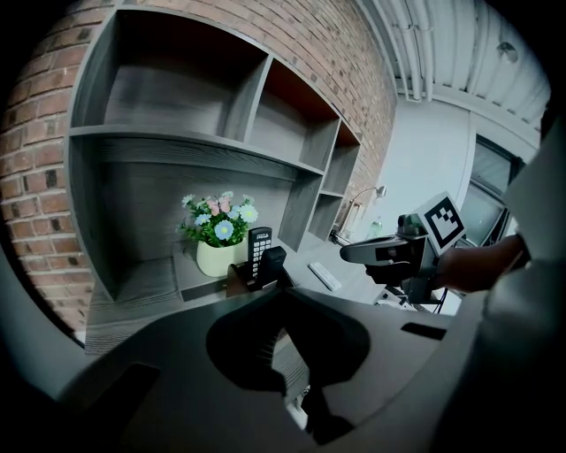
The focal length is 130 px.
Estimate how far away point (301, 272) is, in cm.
46.4
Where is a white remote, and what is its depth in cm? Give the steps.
Position in the image: (325, 277)
Edges: (311, 263), (338, 290)
Span in pixels = √((338 - 311)² + (290 - 263)²) = 38 px
Physical span ≈ 13.6 cm
Depth = focal length × physical span / span in pixels = 130 × 13.6 / 38 = 46.5 cm
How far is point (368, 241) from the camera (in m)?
0.20
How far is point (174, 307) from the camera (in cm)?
22.2
